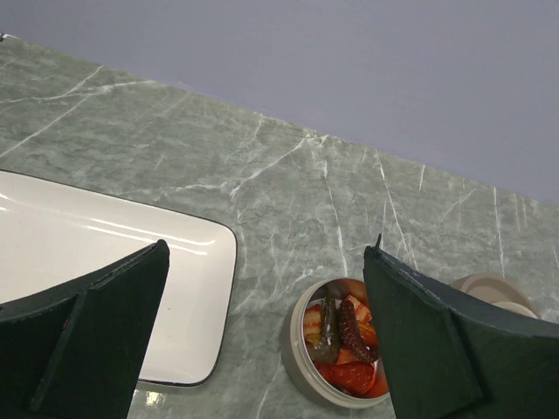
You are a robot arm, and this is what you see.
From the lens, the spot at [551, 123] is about 50 centimetres away.
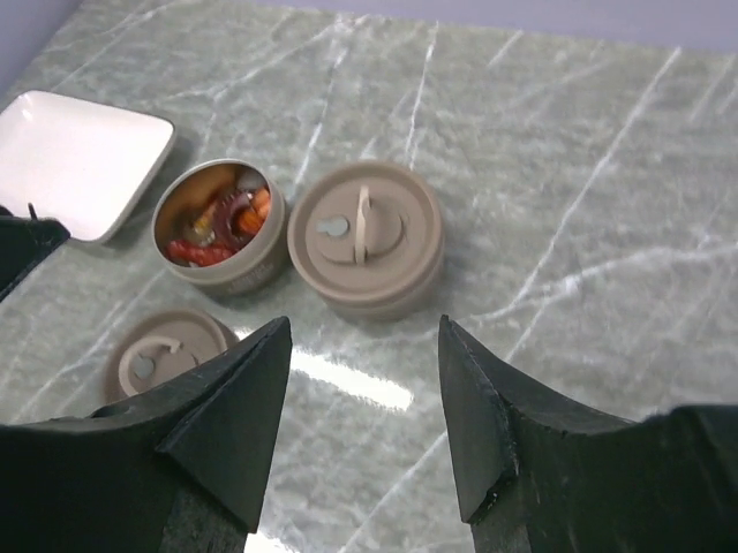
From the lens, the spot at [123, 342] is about 39 centimetres away.
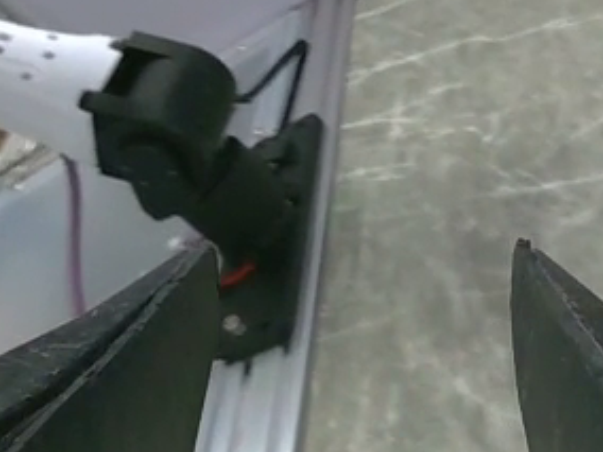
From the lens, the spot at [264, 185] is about 54 centimetres away.
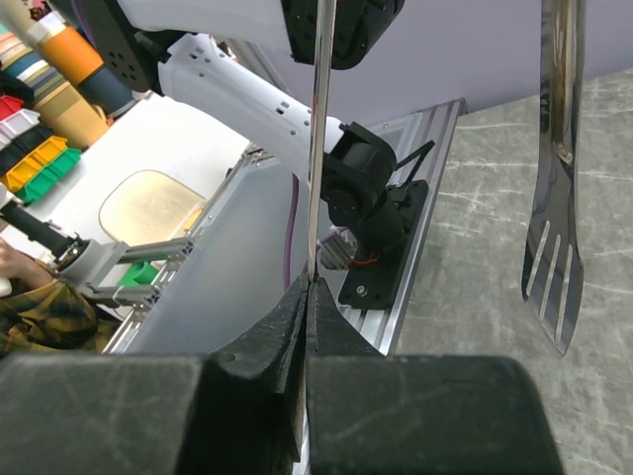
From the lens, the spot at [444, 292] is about 40 centimetres away.
